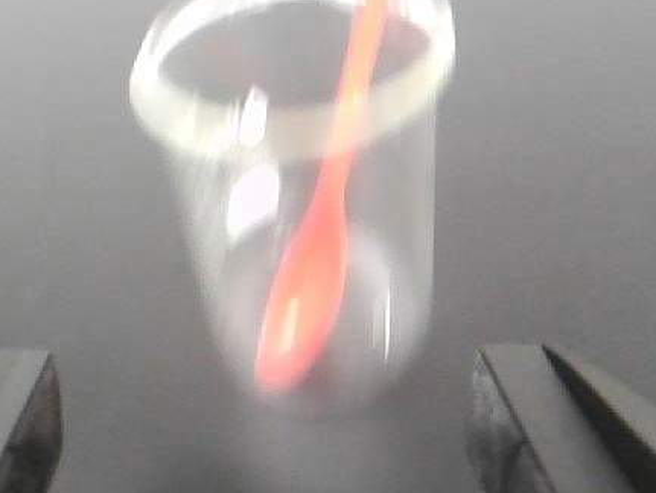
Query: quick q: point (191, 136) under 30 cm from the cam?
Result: Yes.
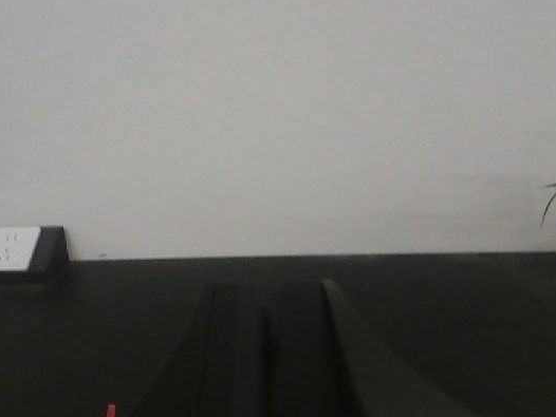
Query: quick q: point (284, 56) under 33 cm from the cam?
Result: No.
